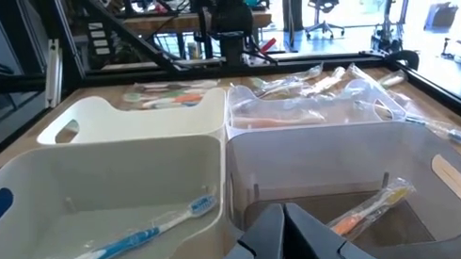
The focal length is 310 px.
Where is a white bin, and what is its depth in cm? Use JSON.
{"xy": [108, 123], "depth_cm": 41.8}
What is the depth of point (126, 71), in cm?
72.5
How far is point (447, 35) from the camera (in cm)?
355.1
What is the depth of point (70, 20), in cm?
65.4
